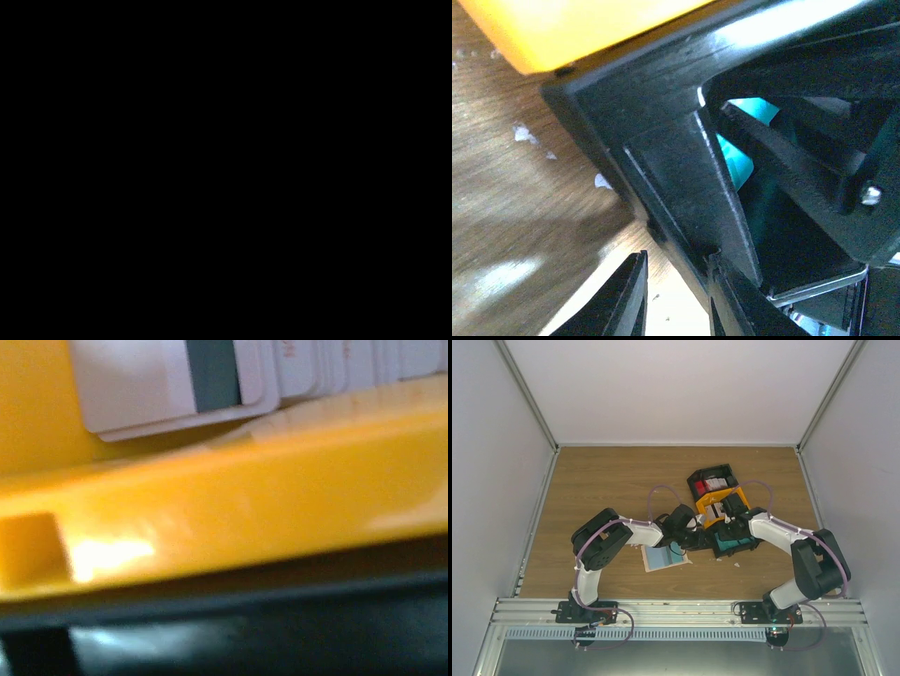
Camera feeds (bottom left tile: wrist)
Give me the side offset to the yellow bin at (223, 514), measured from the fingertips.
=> left 0.2 centimeters
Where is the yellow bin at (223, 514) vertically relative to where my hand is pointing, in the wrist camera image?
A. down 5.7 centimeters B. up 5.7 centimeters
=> B. up 5.7 centimeters
